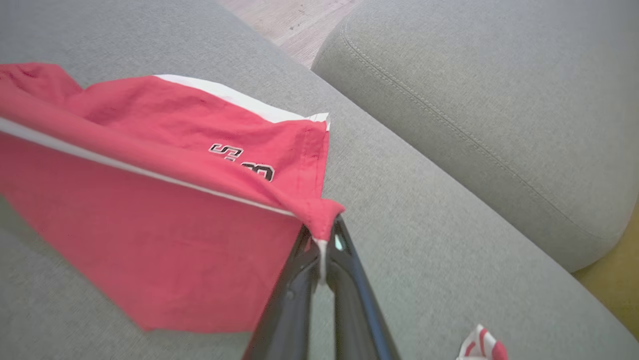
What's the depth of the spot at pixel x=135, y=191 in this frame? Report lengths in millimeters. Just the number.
175
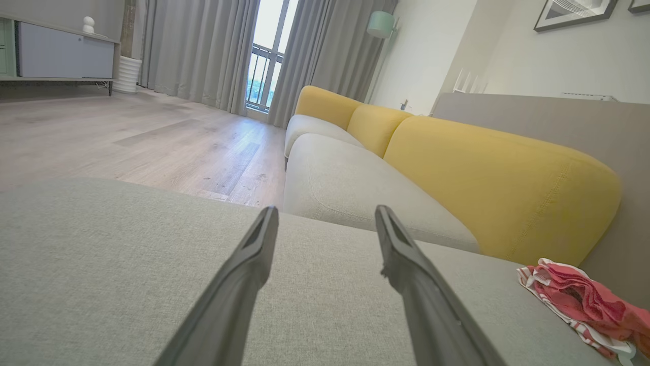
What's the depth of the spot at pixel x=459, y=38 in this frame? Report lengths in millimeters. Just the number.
1720
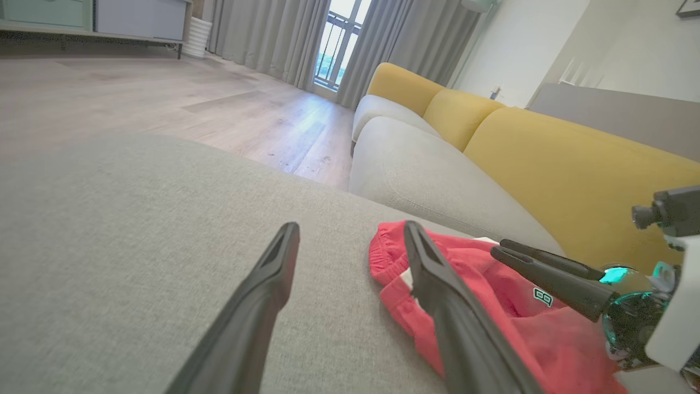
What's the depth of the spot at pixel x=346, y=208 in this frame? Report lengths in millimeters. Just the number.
369
